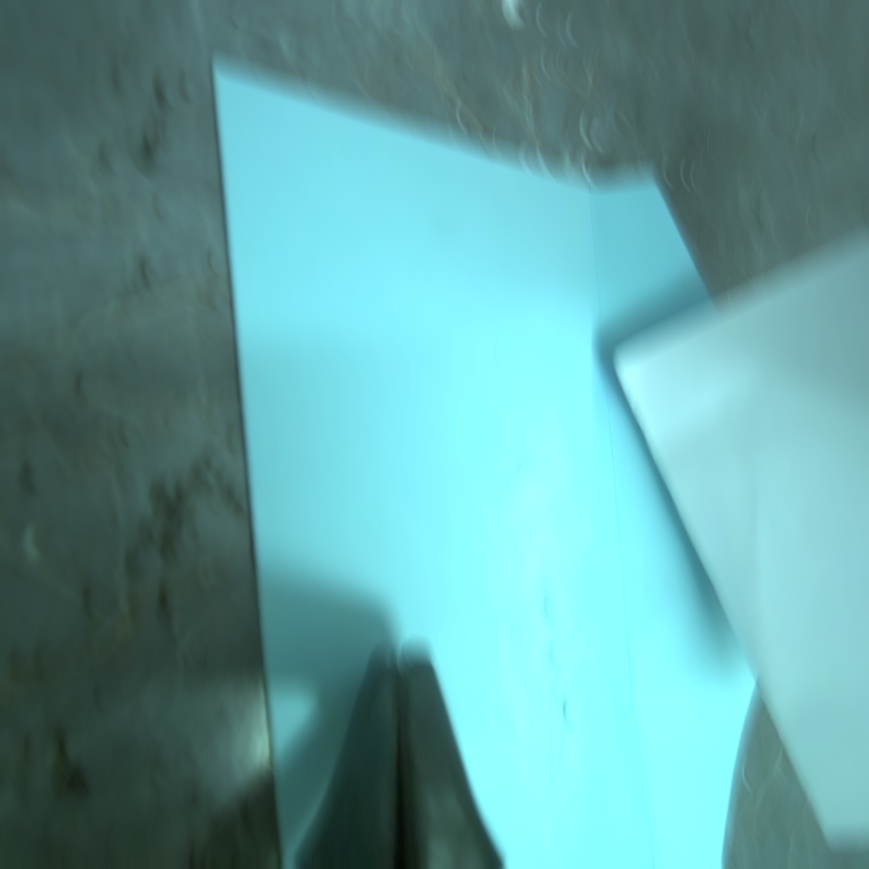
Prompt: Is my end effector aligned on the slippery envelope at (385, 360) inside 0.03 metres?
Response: No

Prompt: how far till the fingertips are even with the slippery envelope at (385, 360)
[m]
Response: Roughly 0.033 metres.

